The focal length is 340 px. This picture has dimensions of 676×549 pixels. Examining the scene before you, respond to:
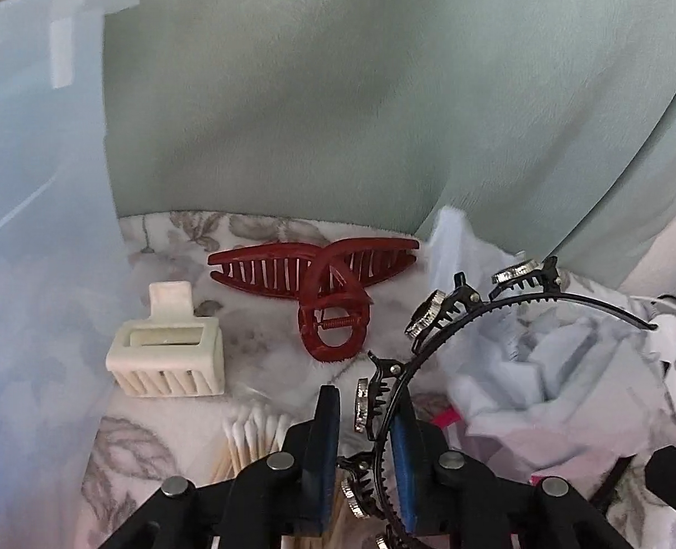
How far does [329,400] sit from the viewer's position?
10.3 cm

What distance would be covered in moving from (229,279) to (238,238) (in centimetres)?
3.6

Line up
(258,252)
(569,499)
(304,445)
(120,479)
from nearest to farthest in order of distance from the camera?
1. (569,499)
2. (304,445)
3. (120,479)
4. (258,252)

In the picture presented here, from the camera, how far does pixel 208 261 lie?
189mm

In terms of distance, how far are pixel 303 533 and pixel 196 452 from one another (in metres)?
0.095

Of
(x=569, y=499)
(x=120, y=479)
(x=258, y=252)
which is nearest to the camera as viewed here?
(x=569, y=499)

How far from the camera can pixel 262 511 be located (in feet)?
0.176

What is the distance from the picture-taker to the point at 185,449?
130mm

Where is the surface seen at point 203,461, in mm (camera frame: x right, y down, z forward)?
(-62, 81, 127)

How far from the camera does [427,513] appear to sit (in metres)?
0.056

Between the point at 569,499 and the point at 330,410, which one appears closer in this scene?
the point at 569,499

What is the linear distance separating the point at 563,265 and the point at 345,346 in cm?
20.0

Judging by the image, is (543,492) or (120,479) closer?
(543,492)

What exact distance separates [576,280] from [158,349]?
11.98 inches

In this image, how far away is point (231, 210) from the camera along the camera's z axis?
0.214 metres

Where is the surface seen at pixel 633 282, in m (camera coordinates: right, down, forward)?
(0.289, 0.000, 0.243)

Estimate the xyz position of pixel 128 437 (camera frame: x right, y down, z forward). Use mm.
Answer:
(-103, 74, 127)

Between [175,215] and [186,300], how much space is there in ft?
0.292

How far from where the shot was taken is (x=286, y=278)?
190 millimetres

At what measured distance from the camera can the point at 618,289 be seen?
0.254m

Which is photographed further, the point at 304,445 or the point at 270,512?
the point at 304,445

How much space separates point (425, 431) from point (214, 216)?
191 millimetres

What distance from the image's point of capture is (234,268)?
189mm
